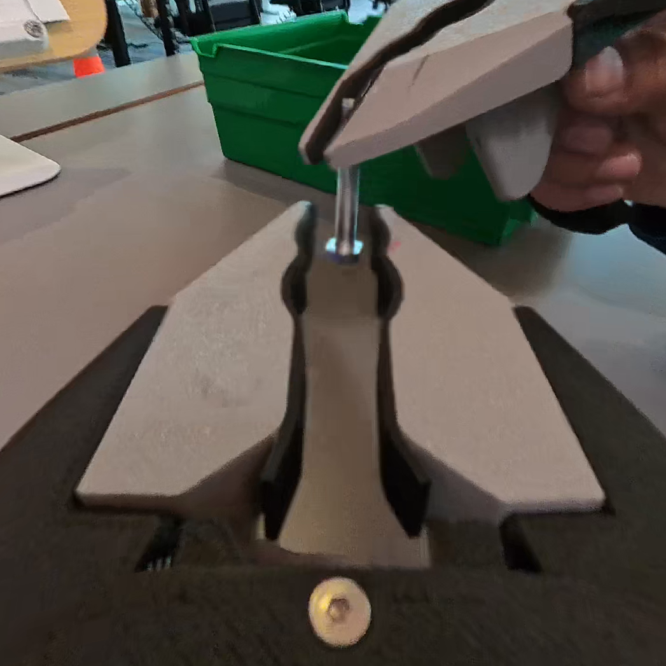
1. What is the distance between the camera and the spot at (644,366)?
25.4 cm
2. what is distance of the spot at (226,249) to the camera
33.5 cm
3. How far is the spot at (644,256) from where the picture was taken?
32.7 cm
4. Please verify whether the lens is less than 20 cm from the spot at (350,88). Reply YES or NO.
YES
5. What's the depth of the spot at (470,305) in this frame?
9.6 cm
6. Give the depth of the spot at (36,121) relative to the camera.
53.2 cm
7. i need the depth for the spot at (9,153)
45.0 cm
